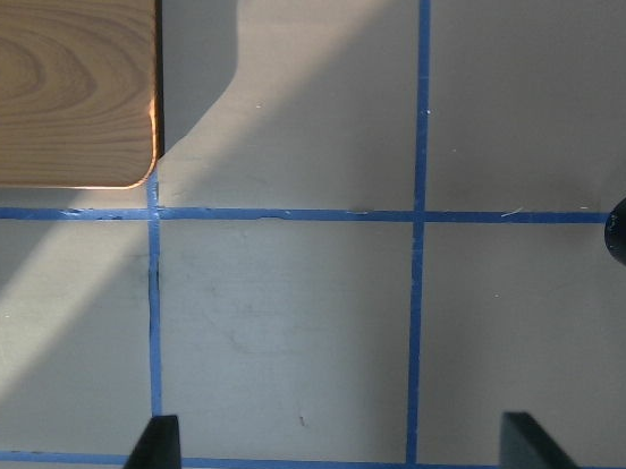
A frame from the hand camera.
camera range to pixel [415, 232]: 18.7 inches.
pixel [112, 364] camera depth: 19.3 inches.
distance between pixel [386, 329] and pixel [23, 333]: 13.4 inches.
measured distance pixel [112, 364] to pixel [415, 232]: 12.1 inches.
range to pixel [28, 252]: 18.8 inches.
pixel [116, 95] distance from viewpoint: 18.0 inches.
